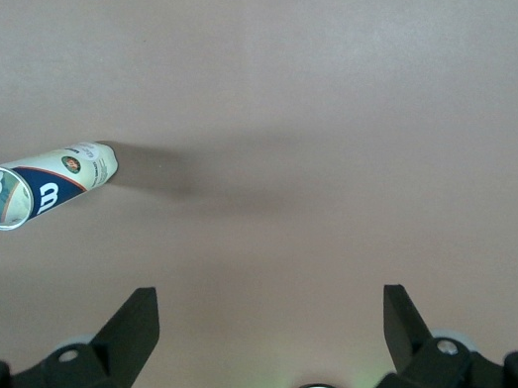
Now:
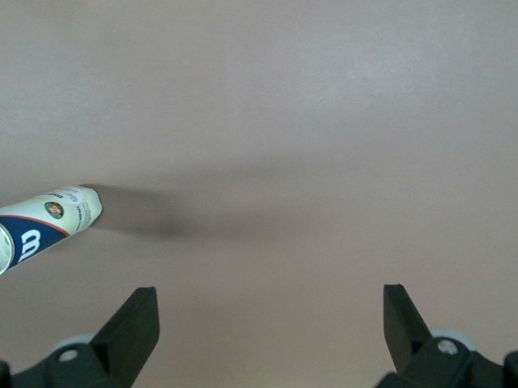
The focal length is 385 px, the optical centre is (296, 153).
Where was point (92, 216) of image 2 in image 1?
[108, 172]
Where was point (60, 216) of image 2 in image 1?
[77, 171]
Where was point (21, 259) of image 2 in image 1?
[40, 211]
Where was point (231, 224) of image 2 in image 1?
[246, 186]
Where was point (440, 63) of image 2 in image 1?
[471, 26]
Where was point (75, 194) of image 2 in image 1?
[91, 150]
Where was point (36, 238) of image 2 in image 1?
[54, 191]
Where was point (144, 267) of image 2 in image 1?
[159, 225]
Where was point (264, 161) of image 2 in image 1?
[283, 123]
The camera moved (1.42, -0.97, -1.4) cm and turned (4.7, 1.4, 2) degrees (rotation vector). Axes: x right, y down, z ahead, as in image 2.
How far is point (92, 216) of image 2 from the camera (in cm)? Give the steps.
Match in image 1: (108, 172)
Lens distortion: small
Without the rotation = (108, 172) rotated by (-4.7, -1.4, -2) degrees = (96, 211)
Disparity in y = 211 - 216 = -5 px, too small to triangulate
Estimated depth ≈ 60.7 cm
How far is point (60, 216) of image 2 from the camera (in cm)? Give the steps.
Match in image 1: (77, 171)
Lens distortion: small
Without the rotation = (77, 171) rotated by (-4.7, -1.4, -2) degrees = (64, 211)
Disparity in y = 211 - 216 = -5 px, too small to triangulate
Estimated depth ≈ 52.8 cm
